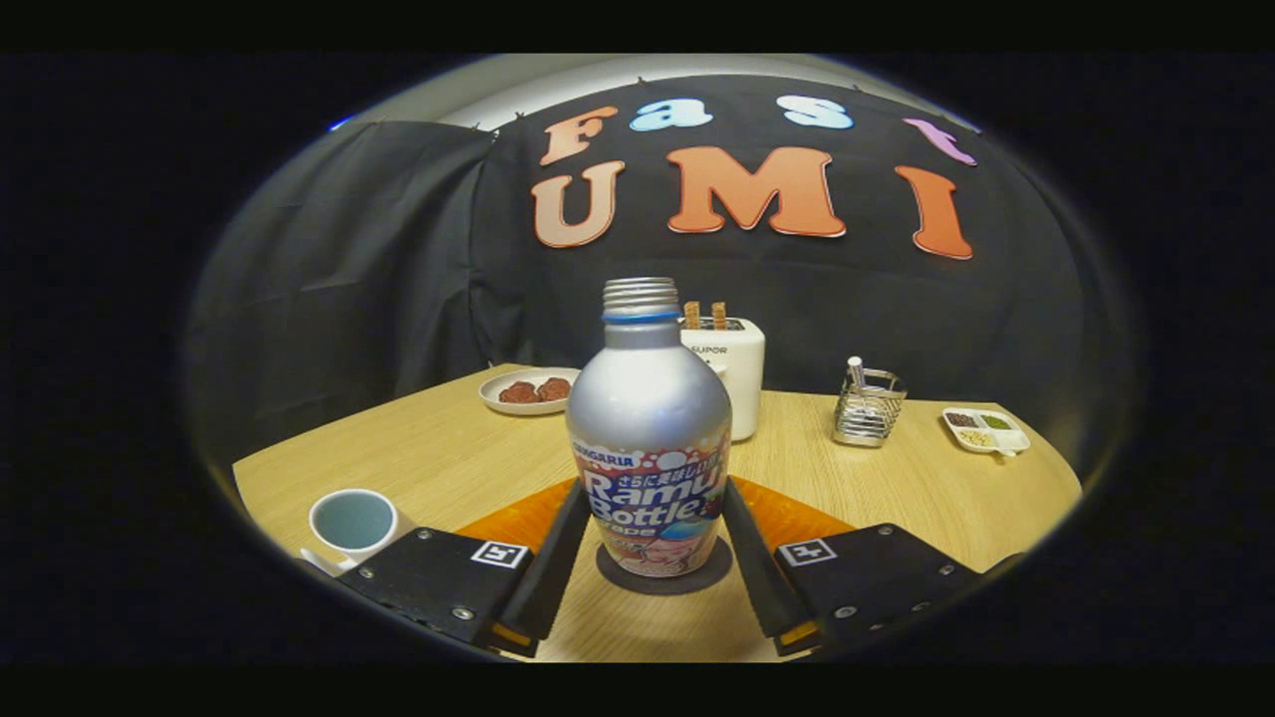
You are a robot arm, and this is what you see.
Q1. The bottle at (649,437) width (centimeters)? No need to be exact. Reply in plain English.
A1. To fit around the bottle at (649,437), the fingers should spread 6 centimeters.

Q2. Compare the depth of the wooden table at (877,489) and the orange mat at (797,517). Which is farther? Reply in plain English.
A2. Between the wooden table at (877,489) and the orange mat at (797,517), the greater distance from the camera belongs to the wooden table.

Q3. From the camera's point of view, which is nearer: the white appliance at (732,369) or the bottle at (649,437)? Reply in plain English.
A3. In this photo, of the white appliance at (732,369) and the bottle at (649,437), the one closer to the camera is the bottle.

